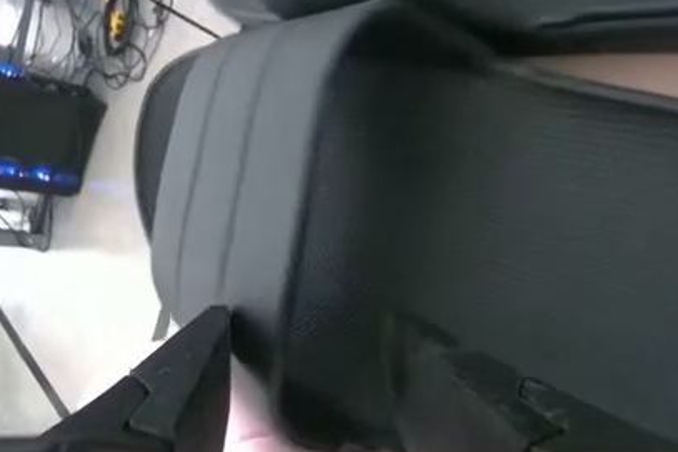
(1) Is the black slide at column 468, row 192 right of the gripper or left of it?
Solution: right
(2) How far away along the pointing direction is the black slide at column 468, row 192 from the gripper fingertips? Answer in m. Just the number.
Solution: 0.033
